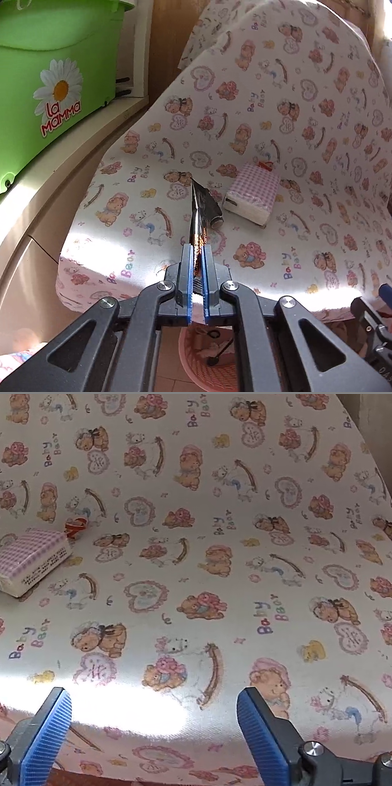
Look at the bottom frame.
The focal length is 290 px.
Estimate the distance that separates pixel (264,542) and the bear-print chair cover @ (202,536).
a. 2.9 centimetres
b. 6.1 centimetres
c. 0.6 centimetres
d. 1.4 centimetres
b
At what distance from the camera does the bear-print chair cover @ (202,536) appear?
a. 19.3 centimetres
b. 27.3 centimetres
b
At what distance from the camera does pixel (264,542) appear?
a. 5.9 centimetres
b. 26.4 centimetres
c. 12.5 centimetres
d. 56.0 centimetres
b
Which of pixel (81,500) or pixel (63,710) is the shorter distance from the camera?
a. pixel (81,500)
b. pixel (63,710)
b
